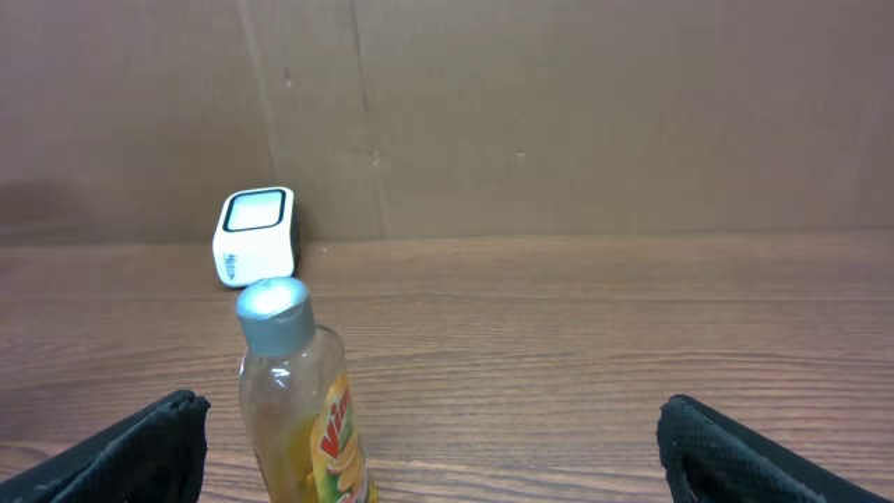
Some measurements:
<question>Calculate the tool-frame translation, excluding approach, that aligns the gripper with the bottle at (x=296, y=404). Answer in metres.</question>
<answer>left 0.066 m, then down 0.076 m</answer>
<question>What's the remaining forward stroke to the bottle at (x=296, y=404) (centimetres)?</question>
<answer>8.3 cm</answer>
